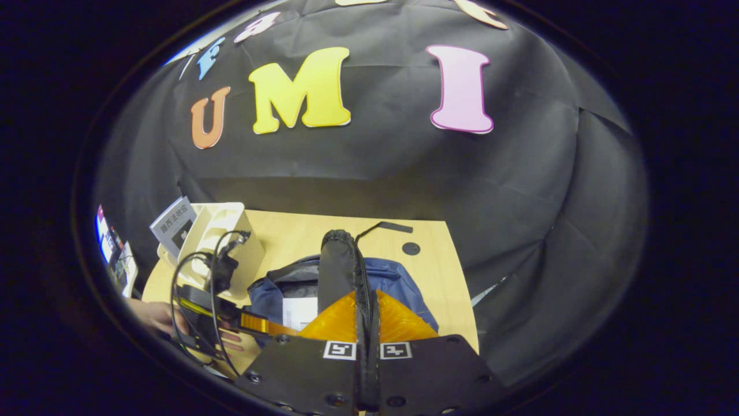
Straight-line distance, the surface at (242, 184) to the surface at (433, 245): 80.0 centimetres.
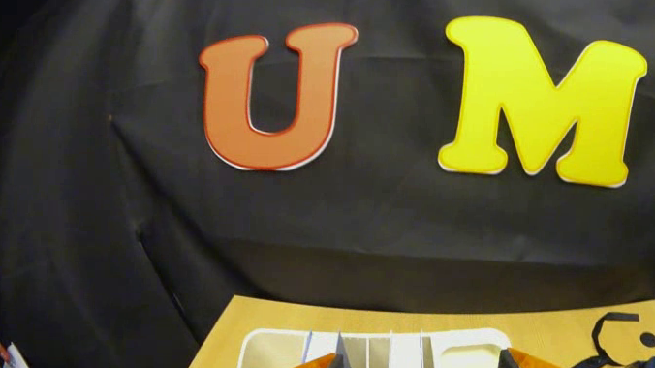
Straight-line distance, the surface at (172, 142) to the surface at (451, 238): 63.7 centimetres.
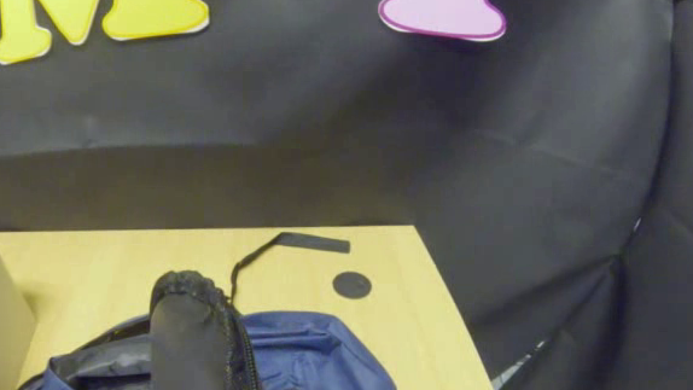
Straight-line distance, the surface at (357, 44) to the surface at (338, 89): 7.8 centimetres.
